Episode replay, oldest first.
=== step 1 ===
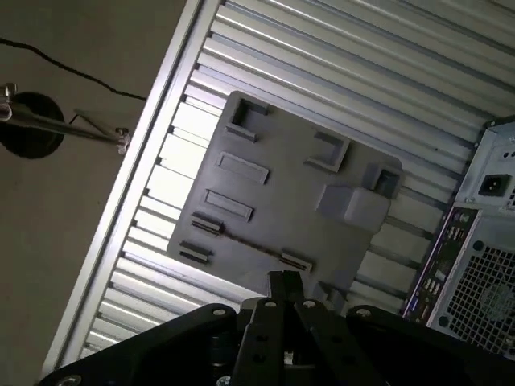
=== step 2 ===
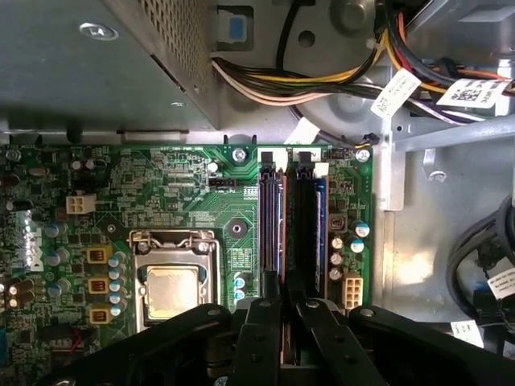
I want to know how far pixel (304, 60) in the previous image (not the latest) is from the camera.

The camera is 366 millimetres from pixel (304, 60) in the previous image (not the latest).

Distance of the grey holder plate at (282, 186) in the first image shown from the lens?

365 millimetres.

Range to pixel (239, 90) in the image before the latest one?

Roughly 366 millimetres.

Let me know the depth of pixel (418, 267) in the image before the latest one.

384 millimetres, roughly.

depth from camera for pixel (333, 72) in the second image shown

Its depth is about 191 millimetres.

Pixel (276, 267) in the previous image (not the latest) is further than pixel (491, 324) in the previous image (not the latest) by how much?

Pixel (276, 267) in the previous image (not the latest) sits 102 millimetres further back.

